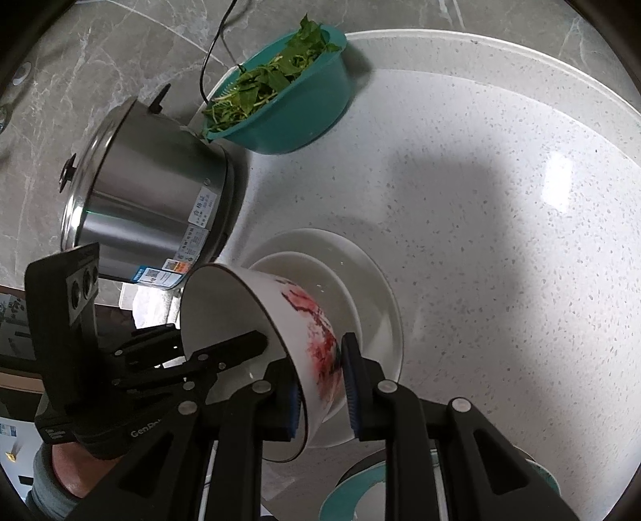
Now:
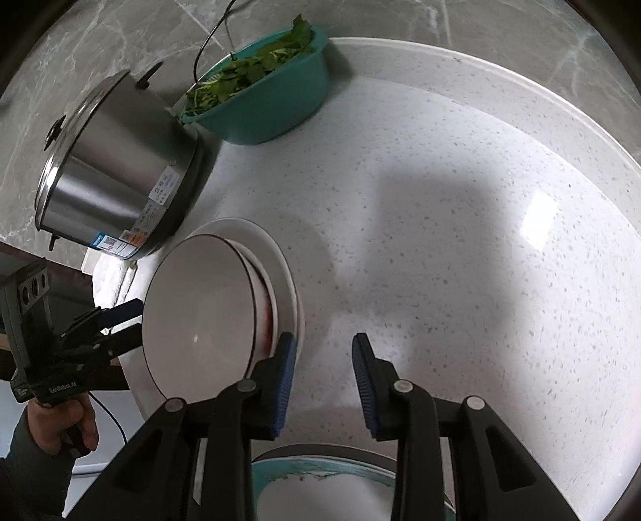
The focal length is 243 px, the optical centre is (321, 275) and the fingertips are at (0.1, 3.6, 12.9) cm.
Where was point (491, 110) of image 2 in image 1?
[513, 87]
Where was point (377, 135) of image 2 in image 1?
[416, 126]
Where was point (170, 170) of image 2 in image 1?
[206, 190]
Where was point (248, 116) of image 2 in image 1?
[280, 124]
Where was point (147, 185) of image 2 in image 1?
[184, 210]
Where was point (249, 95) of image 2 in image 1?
[277, 104]
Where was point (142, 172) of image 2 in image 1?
[175, 198]
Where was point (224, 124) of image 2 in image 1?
[252, 136]
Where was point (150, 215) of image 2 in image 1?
[192, 239]
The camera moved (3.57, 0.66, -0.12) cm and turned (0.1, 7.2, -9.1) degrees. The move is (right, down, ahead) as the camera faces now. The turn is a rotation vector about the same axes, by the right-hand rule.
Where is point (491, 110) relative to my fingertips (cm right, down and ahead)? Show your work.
Same point in image 1: (513, 87)
Lens distortion: too large to triangulate
Depth by eye ≈ 15.1 cm
Right of the camera ≈ 16.7 cm
Down from the camera ≈ -16.2 cm
From the fingertips = (right, down, depth) - fingertips = (16.7, -16.2, 15.1) - (0.1, 3.6, 12.9) = (16.6, -19.8, 2.2) cm
Is that point where the fingertips would close? no
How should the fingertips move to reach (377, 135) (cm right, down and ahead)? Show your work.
Same point in image 1: (416, 126)
Lens distortion: too large to triangulate
Depth by eye ≈ 20.8 cm
Right of the camera ≈ 5.7 cm
Down from the camera ≈ -13.9 cm
From the fingertips = (right, down, depth) - fingertips = (5.7, -13.9, 20.8) - (0.1, 3.6, 12.9) = (5.6, -17.5, 7.9) cm
Is that point where the fingertips would close? no
